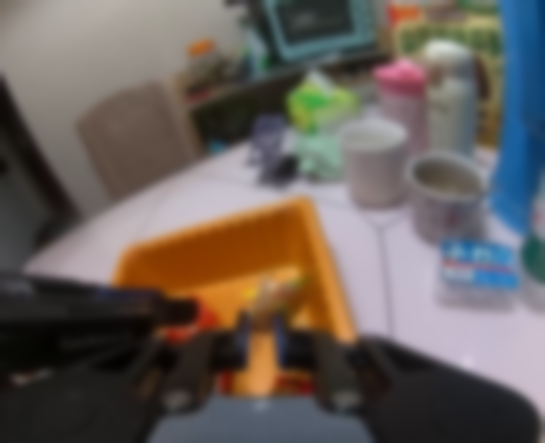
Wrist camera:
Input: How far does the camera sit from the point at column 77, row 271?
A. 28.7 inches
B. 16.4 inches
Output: B
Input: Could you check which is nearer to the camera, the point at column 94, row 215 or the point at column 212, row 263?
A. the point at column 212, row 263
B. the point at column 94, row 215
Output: A
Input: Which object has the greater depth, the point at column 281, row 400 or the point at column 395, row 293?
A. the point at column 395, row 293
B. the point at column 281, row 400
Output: A
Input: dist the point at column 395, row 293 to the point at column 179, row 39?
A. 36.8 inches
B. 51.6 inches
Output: B
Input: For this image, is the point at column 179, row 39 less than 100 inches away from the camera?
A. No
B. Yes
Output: B
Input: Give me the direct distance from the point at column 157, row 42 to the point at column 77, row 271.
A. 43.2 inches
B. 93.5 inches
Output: A
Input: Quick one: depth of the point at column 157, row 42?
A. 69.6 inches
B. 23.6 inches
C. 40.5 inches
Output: C
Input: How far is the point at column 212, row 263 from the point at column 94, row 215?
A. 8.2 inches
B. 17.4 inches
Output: B
